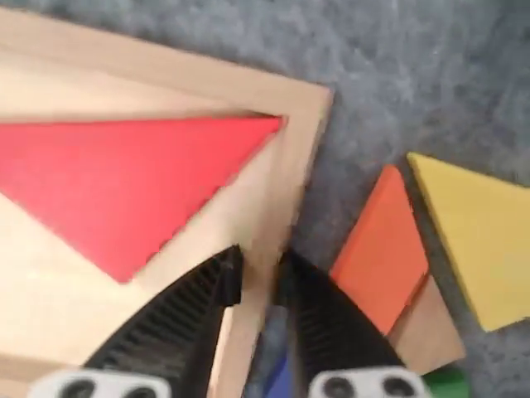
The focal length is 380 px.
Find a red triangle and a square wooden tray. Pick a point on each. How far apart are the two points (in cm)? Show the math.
Red triangle: at (114, 186), depth ≈ 11.3 cm
Square wooden tray: at (65, 72), depth ≈ 10.7 cm
Gap in the image plane ≈ 3.4 cm
Depth gap = 11.3 - 10.7 = 0.6 cm
Total distance = sqrt(gap in the image plane^2 + depth gap^2) = sqrt(3.4^2 + 0.6^2) = 3.5 cm
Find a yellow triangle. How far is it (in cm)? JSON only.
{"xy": [479, 211], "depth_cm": 11.5}
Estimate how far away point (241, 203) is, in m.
0.120
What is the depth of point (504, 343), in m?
0.135
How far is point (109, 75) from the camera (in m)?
0.108
